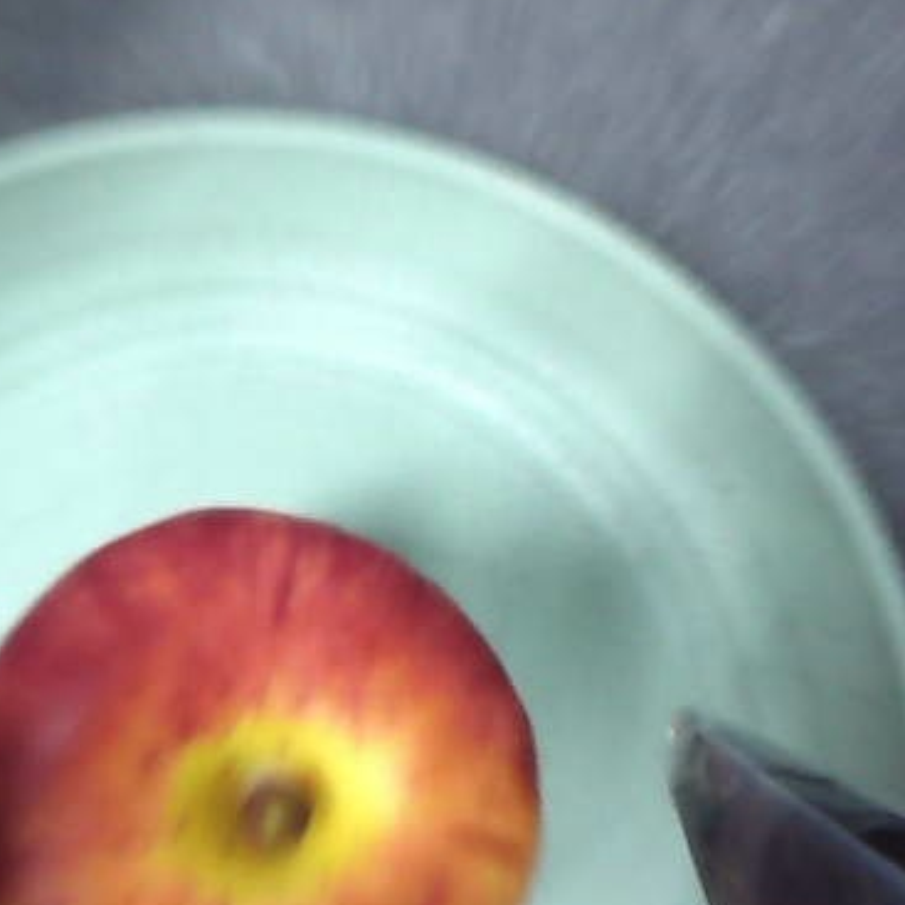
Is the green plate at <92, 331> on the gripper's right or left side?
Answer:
left
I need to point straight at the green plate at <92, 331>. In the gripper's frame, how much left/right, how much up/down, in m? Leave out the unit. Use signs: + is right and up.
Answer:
-0.033, 0.036
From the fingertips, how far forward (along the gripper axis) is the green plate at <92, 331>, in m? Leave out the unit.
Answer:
0.067
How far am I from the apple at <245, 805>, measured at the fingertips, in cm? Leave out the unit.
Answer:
2.3
